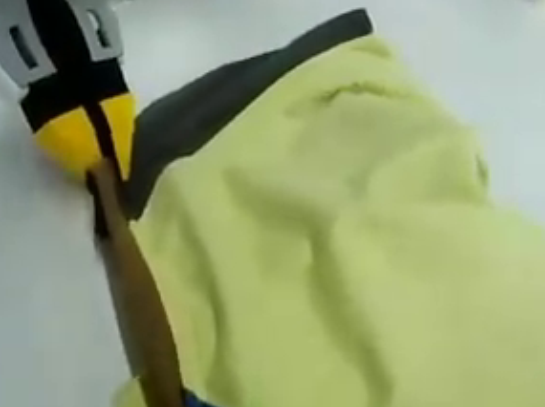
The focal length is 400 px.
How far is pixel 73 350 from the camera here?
140mm

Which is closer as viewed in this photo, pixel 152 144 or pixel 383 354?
pixel 383 354

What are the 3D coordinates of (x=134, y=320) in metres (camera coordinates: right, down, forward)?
(-0.051, 0.043, 0.140)

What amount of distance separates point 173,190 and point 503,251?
16.0 centimetres

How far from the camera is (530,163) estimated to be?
23.4cm

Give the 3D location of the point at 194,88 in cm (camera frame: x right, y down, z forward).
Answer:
(-4.5, -7.2, 24.1)

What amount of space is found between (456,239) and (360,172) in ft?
0.179

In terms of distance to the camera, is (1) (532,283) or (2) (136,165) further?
(2) (136,165)

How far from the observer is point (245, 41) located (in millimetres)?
358

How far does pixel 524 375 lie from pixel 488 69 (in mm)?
308

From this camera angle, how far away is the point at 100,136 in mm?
198

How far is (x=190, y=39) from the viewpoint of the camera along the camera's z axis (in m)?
0.371

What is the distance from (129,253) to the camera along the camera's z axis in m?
0.159

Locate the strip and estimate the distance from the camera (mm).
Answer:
(142, 335), 135 mm

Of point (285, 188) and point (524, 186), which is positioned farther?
point (524, 186)

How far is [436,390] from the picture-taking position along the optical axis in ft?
0.422

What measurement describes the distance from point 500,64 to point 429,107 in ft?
0.684

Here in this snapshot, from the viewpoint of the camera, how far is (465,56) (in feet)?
1.175
